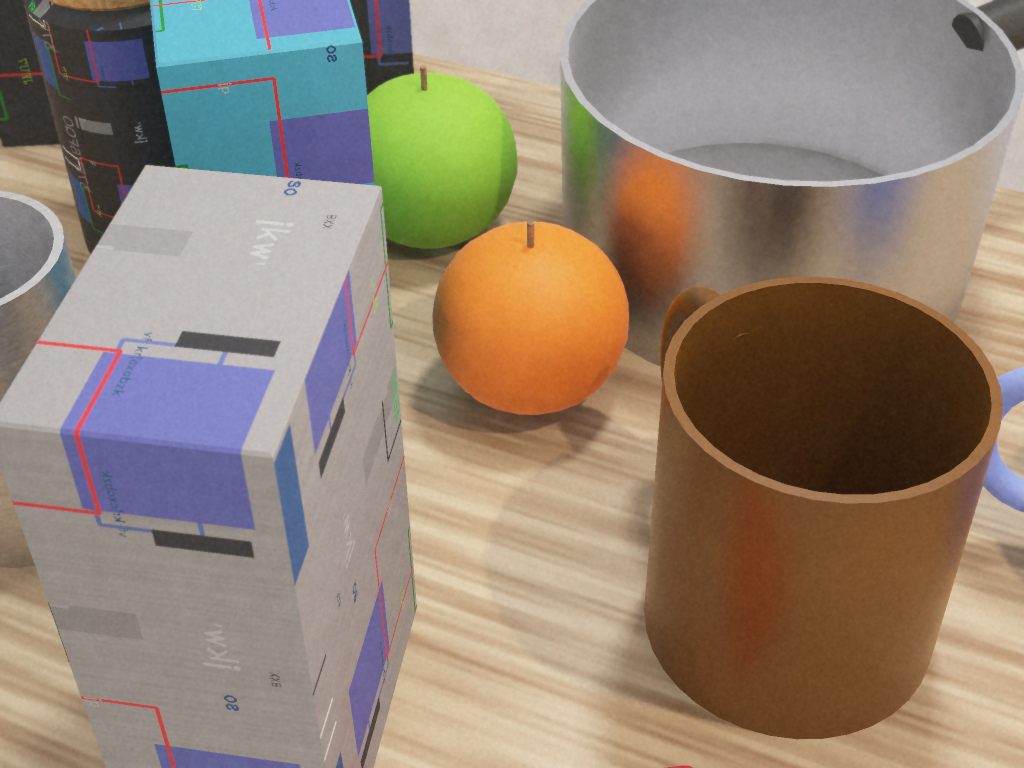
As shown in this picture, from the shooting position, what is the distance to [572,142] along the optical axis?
1.795ft

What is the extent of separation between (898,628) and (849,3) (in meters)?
0.305

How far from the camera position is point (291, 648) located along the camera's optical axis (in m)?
0.341

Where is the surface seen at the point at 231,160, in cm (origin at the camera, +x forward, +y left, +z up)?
(43.7, 8.3, 6.6)

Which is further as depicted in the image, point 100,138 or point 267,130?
point 100,138

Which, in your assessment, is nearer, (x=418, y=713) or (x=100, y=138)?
(x=418, y=713)

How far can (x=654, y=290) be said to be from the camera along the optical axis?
54.1 centimetres

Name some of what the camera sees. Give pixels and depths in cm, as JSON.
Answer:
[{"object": "pot", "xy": [786, 124], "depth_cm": 66.0}]

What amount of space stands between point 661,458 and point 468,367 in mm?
116

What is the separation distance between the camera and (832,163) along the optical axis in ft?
2.153

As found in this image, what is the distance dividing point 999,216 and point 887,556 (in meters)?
0.294

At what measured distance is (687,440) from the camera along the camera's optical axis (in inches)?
15.41

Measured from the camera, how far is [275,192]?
364mm

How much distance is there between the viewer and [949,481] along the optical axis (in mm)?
376

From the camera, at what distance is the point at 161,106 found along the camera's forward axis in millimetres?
546

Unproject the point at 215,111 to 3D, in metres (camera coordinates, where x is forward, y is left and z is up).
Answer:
(0.425, 0.085, 0.079)

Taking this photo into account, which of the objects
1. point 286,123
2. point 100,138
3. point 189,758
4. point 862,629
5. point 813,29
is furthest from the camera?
point 813,29

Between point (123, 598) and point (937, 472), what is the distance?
0.244 m
